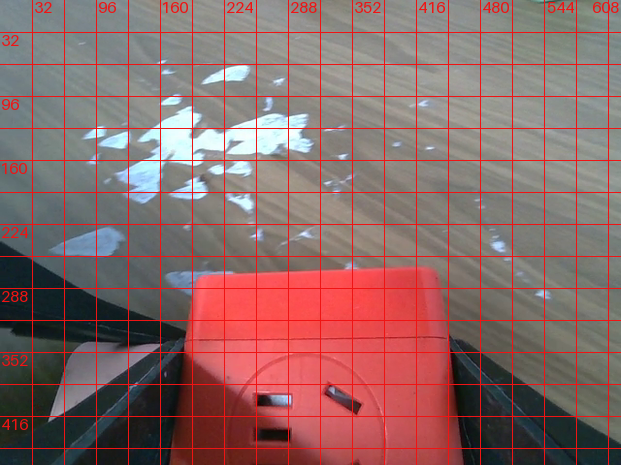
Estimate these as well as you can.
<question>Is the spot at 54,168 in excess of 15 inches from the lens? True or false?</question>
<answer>false</answer>
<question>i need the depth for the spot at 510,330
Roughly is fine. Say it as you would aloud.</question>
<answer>five inches</answer>
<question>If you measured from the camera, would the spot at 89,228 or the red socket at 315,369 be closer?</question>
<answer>the red socket at 315,369</answer>
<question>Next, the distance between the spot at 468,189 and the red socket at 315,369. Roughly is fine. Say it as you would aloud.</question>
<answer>five inches</answer>
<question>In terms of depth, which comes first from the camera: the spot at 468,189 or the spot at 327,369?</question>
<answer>the spot at 327,369</answer>
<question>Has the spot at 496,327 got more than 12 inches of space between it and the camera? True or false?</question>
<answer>false</answer>
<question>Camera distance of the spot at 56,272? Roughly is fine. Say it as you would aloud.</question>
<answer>seven inches</answer>
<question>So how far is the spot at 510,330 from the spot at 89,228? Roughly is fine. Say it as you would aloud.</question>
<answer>seven inches</answer>
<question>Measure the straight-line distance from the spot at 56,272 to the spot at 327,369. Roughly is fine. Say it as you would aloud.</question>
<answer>six inches</answer>
